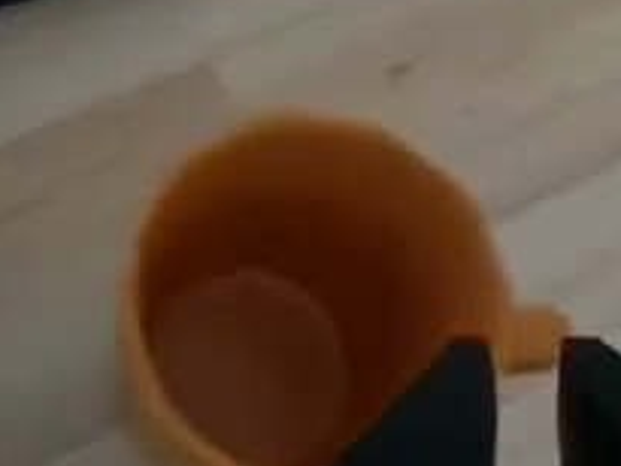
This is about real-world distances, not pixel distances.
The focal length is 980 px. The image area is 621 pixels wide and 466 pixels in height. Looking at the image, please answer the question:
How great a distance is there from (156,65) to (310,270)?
0.087 meters

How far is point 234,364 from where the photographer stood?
0.979ft

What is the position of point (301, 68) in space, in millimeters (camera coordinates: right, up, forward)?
(-2, 57, 339)

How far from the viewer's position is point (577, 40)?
1.233ft

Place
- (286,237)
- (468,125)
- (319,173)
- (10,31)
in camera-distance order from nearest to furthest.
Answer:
(319,173)
(286,237)
(10,31)
(468,125)

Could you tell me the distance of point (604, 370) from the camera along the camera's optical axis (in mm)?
90

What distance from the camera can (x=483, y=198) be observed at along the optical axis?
343 mm

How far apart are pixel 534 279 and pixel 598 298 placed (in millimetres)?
26

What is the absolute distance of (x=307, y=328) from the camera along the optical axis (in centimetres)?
30.7

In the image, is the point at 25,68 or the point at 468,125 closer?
the point at 25,68

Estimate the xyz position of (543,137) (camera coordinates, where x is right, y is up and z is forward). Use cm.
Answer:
(8.7, 3.6, 35.8)

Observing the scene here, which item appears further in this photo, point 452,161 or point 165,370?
point 452,161

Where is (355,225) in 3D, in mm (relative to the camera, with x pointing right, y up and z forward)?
(13, 2, 269)

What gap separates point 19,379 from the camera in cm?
28.6

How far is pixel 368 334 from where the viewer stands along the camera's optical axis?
295 mm

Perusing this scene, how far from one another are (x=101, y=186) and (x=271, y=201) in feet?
0.216

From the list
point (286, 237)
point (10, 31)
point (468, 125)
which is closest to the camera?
point (286, 237)

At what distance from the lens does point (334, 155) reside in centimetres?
24.9

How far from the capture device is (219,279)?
0.304 m

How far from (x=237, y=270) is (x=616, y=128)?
16.2 centimetres

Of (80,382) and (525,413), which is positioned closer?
(80,382)

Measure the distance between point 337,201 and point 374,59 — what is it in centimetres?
10.1

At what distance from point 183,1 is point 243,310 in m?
0.108
